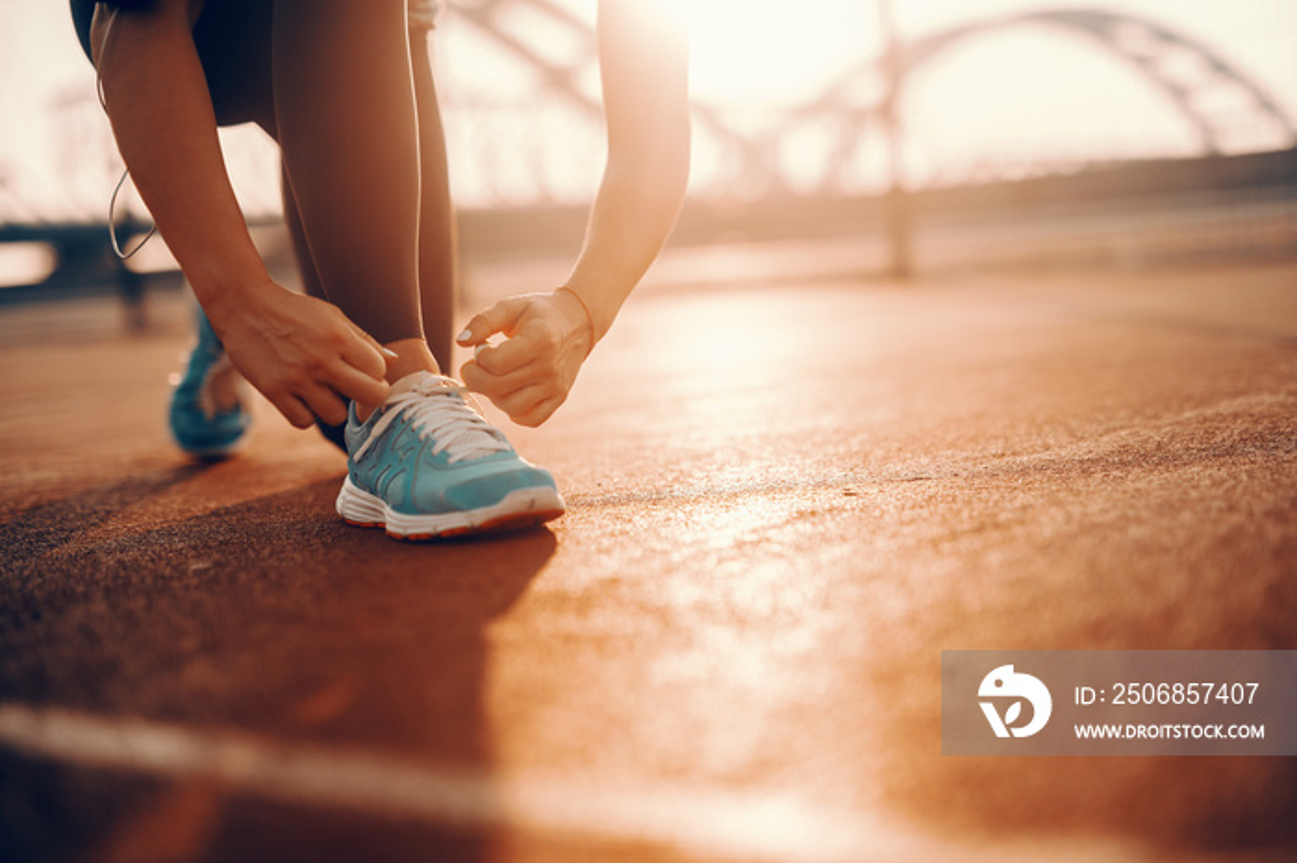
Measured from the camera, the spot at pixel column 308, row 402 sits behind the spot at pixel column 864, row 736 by 34 centimetres.
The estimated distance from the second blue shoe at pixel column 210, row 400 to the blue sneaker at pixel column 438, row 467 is 70 centimetres.
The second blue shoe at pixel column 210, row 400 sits 162 centimetres from the camera.
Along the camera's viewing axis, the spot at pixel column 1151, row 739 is 68 centimetres out.
